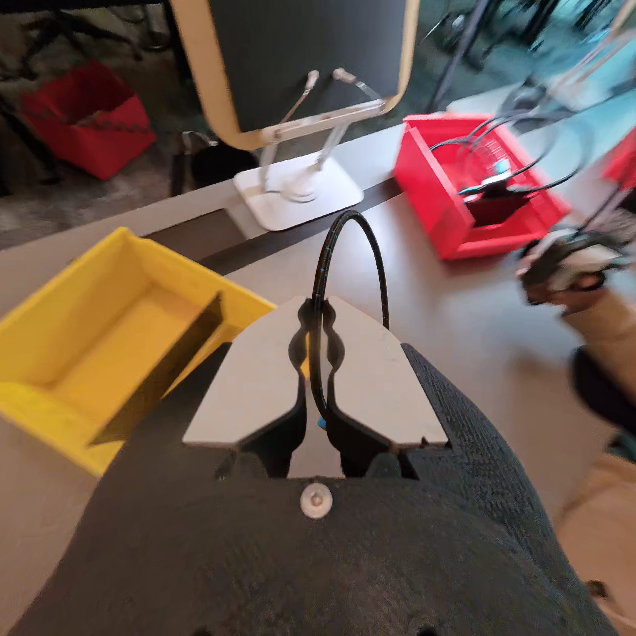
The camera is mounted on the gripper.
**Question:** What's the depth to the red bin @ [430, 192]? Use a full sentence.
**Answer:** The distance between the camera and the red bin @ [430, 192] comes out to 19.7 in.

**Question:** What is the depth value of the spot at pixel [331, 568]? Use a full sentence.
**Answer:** The scene depth at the spot at pixel [331, 568] is 1.6 in.

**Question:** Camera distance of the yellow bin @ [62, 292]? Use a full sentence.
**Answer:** The yellow bin @ [62, 292] has a depth from the camera of 11.6 in.

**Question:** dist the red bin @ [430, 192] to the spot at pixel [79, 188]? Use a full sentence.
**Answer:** From the red bin @ [430, 192] to the spot at pixel [79, 188] it is 66.4 in.

